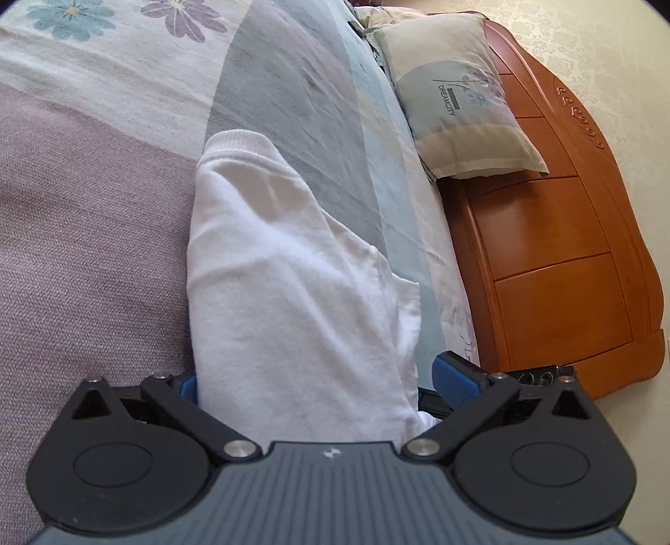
how much farther is the printed pillow at x=460, y=105 compared to the white folded garment at x=284, y=273
(a) 0.521 m
(b) 0.742 m
a
hey which is further back, the patchwork bedspread at x=84, y=209 or the orange wooden headboard at x=565, y=251
(a) the patchwork bedspread
(b) the orange wooden headboard
b
If you stretched a string from the patchwork bedspread at x=84, y=209 straight to the spot at pixel x=521, y=176, how long would it be?
(a) 1.835 m
(b) 0.979 m
(c) 0.522 m
b
